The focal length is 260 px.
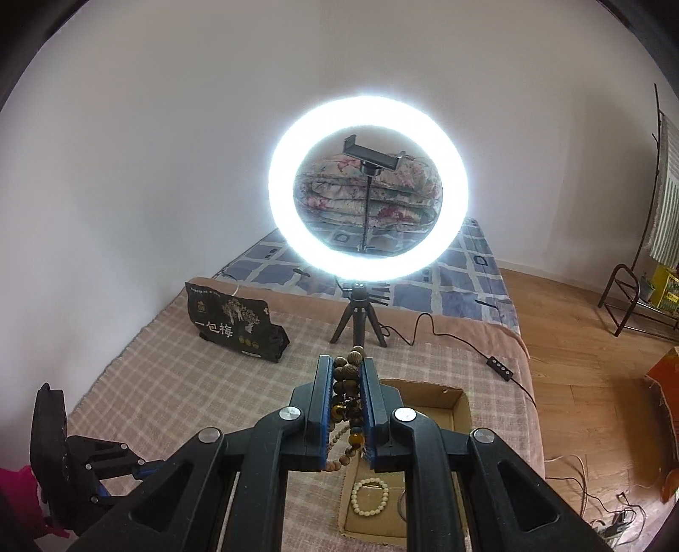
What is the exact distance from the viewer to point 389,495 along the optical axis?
11.64 inches

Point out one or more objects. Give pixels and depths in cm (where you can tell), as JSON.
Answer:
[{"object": "box", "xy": [460, 404], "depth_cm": 38.8}, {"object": "cream bracelet", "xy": [370, 497]}, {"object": "long brown wooden bead necklace", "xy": [349, 382]}]

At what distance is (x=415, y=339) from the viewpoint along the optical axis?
0.581m

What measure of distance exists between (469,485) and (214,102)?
99.8 centimetres

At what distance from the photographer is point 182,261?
711mm

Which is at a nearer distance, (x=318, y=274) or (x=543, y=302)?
(x=318, y=274)

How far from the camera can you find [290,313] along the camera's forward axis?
25.95 inches

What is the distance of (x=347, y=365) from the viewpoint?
119mm

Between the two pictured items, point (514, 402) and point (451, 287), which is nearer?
point (514, 402)

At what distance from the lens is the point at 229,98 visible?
2.181 ft

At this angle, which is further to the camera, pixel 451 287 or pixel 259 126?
pixel 259 126

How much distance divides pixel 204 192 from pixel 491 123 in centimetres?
152.4

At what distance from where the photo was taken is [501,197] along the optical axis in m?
1.329

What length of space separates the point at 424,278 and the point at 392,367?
412 millimetres

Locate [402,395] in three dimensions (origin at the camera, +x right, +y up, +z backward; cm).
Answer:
(10.6, -17.5, -42.4)

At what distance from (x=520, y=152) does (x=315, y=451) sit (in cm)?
176.0

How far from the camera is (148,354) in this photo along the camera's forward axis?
0.511 m

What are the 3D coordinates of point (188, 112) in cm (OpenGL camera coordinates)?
(-45.7, 54.4, -53.5)
